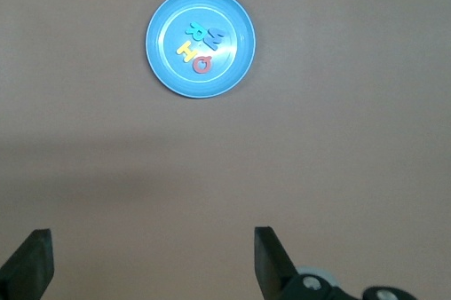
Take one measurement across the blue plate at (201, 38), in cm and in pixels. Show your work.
Physical span ≈ 19.6 cm
Edges: (146, 43), (255, 43)
Span in pixels = 255 − 146 = 109 px
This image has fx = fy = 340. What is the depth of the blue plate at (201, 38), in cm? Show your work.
Depth = focal length × physical span / span in pixels = 340 × 19.6 / 109 = 61.1 cm
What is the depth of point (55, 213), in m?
0.66
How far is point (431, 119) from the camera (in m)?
0.64
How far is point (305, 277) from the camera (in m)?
0.11
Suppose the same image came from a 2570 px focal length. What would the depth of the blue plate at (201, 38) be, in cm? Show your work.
Depth = focal length × physical span / span in pixels = 2570 × 19.6 / 109 = 462.1 cm
